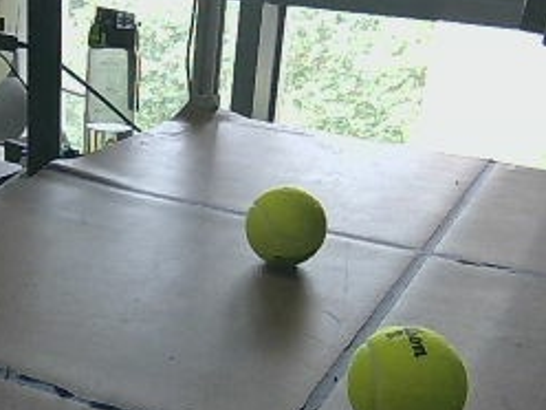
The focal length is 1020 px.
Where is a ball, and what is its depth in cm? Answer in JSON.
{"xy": [406, 373], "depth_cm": 56.6}
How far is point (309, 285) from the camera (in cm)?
82.1
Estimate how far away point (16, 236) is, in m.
0.882
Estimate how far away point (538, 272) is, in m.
0.888
